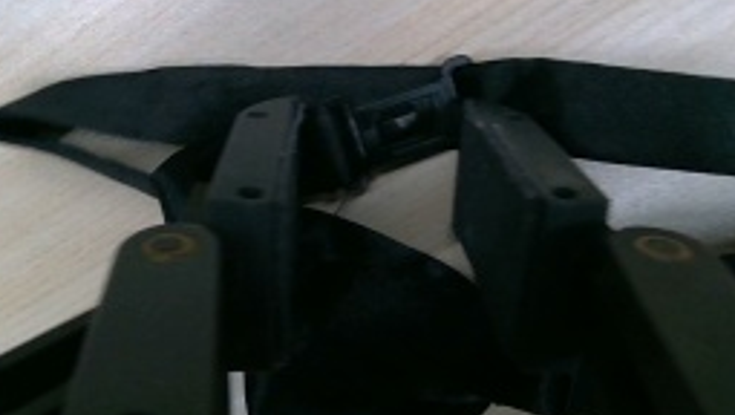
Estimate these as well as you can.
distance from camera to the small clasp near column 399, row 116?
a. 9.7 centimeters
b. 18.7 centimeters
a.
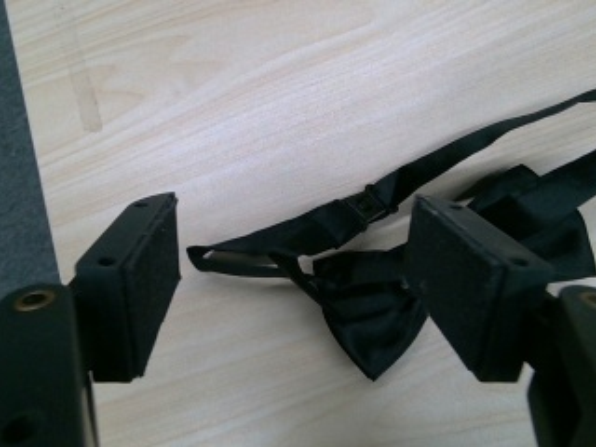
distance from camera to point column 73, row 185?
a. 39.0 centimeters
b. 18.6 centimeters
b.
